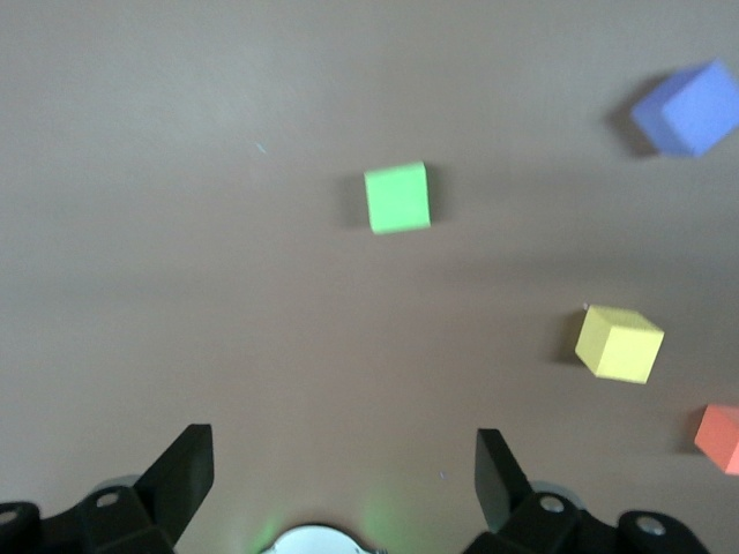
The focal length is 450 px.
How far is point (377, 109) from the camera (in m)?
0.478
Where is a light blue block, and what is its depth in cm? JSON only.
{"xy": [691, 110], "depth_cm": 41.2}
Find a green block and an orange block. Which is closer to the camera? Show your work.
Green block: at (396, 189), depth ≈ 44.5 cm
Orange block: at (717, 438), depth ≈ 55.7 cm
Depths: 44.5 < 55.7
Closer: green block
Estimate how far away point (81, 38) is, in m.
0.465
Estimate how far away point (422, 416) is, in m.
0.600
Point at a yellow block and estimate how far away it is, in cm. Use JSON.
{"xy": [619, 341], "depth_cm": 48.9}
